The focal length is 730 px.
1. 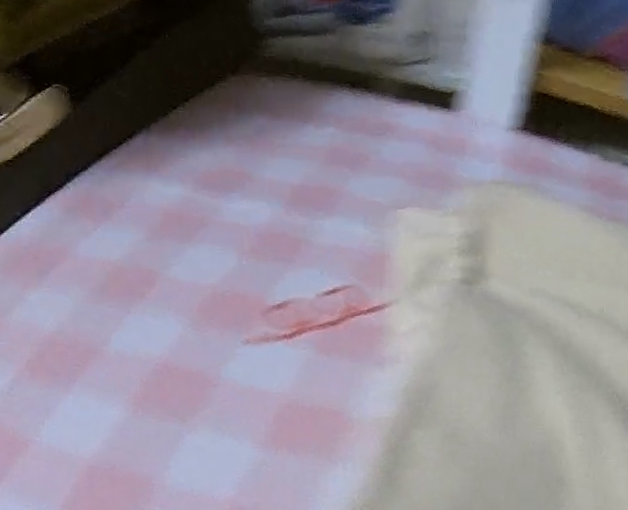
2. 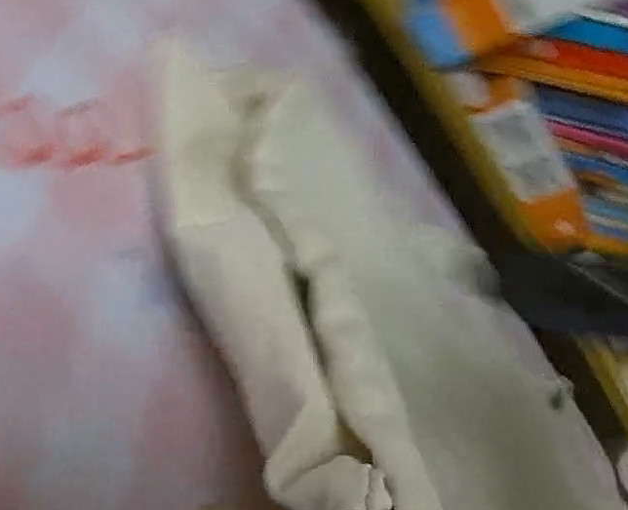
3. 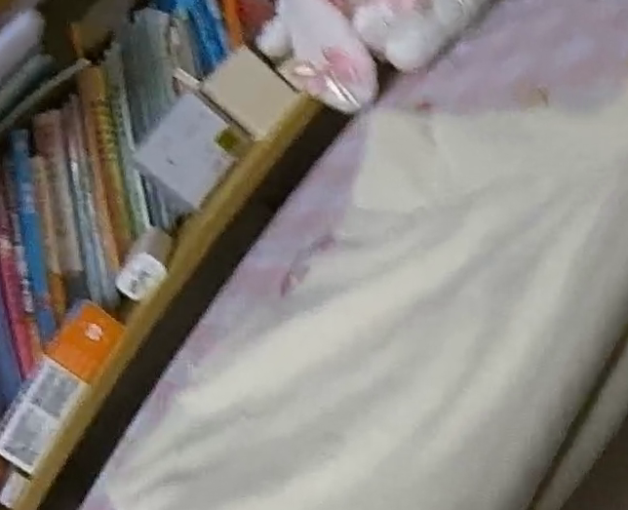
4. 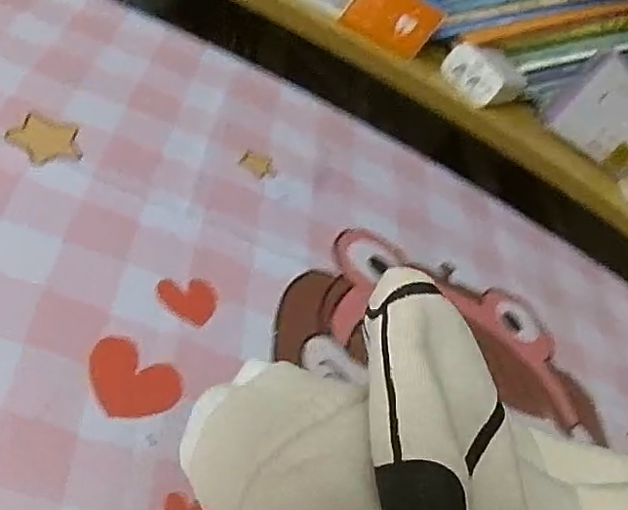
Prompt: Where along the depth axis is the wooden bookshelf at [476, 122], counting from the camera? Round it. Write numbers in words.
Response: forty-eight centimetres

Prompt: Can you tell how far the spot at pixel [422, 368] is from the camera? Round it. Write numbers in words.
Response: fourteen centimetres

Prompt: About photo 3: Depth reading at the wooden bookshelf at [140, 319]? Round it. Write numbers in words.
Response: fifty-nine centimetres

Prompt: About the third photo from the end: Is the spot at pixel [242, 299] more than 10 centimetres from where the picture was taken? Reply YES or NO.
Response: YES

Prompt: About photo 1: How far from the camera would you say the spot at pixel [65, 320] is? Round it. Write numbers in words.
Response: twenty-nine centimetres

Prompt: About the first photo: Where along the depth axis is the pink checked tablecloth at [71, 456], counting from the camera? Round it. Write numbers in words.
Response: twenty-three centimetres

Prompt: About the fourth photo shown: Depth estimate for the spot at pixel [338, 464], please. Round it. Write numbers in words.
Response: thirteen centimetres

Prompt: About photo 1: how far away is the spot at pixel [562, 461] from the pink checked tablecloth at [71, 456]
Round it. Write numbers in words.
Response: seventeen centimetres

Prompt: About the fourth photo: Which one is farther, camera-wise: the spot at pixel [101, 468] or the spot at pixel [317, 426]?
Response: the spot at pixel [101, 468]

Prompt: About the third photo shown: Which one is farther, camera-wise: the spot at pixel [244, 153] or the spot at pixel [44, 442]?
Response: the spot at pixel [244, 153]

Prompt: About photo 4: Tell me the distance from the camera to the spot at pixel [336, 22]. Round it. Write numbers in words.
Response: forty-five centimetres

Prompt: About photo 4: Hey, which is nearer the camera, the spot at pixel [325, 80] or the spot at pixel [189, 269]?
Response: the spot at pixel [189, 269]

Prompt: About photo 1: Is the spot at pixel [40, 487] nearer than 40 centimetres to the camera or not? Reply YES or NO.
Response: YES

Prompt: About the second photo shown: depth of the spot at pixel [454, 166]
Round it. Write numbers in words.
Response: fifty-three centimetres

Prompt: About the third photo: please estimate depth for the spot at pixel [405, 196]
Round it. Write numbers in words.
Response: thirty-five centimetres

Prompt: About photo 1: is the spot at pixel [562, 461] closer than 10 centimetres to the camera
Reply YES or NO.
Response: NO

